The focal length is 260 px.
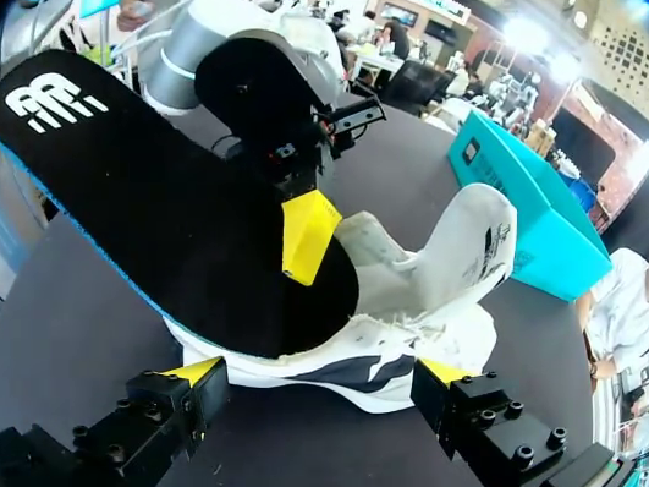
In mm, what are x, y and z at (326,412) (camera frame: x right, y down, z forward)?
(2, 135, 174)

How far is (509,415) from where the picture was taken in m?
0.049

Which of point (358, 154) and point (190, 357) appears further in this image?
point (358, 154)

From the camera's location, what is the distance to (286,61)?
0.127 metres

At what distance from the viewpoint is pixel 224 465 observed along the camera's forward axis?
127mm

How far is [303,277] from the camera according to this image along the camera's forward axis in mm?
119

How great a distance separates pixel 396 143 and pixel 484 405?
1.800 ft

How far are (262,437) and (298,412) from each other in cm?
3.6

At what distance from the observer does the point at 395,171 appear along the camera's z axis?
43.4cm

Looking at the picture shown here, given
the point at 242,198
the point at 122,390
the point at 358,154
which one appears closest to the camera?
the point at 242,198

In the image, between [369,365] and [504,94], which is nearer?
[369,365]

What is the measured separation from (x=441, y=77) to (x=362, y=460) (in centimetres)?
175.2

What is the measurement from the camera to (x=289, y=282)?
0.122m

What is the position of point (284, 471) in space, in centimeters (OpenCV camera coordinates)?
(-3.0, 17.0, 13.5)

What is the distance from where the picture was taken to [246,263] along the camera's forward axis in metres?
0.103

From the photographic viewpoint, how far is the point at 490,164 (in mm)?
378

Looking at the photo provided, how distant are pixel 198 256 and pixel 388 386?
6.02 inches

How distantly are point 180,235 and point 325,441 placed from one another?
18.3cm

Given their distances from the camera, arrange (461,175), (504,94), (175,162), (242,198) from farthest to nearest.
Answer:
(504,94), (461,175), (242,198), (175,162)

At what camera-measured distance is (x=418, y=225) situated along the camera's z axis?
0.351 meters

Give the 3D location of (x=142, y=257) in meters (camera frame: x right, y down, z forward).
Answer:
(-0.058, 0.003, 0.067)

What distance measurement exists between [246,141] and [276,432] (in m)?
0.216

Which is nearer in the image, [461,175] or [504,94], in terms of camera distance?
[461,175]
